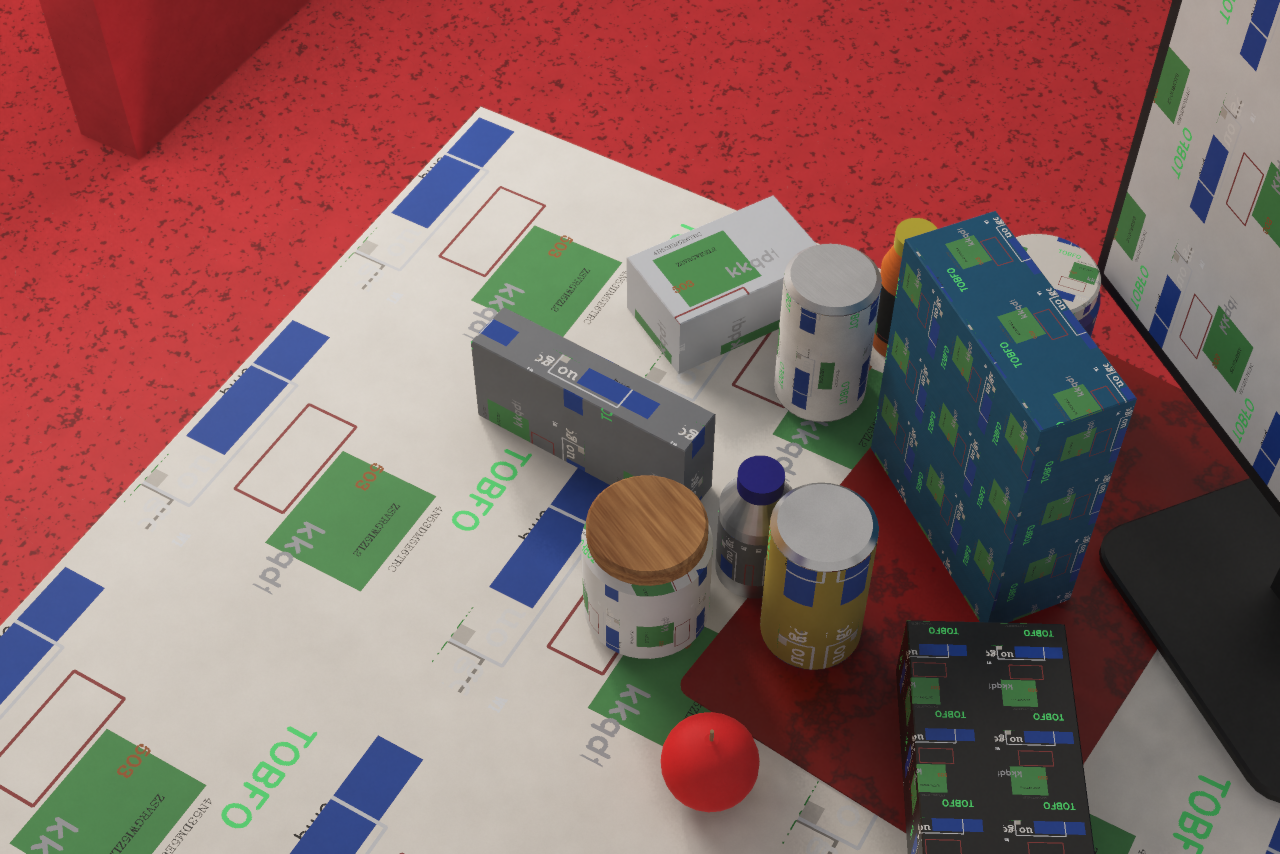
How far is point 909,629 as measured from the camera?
1.16 m

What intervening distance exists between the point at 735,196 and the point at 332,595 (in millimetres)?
1407

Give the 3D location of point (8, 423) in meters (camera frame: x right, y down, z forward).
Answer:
(-0.776, -0.004, 2.301)

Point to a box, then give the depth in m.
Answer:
(715, 283), 1.346 m

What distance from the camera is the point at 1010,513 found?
113.4cm

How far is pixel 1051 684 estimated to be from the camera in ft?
3.72

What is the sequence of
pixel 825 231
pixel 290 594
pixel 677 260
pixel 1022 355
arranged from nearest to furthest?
pixel 1022 355 < pixel 290 594 < pixel 677 260 < pixel 825 231

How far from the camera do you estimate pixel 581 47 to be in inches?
107.69

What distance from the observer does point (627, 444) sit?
49.35 inches

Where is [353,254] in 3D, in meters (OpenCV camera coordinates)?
(-0.220, -0.133, 1.440)

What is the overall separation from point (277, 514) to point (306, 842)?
0.25m

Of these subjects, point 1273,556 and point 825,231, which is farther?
point 825,231

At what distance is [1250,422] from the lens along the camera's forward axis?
3.879 ft

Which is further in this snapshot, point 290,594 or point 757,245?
point 757,245

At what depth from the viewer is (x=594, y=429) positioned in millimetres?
1265

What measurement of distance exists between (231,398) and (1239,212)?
70.2cm

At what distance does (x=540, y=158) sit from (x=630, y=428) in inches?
13.88

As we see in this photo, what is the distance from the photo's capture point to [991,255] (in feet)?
3.76
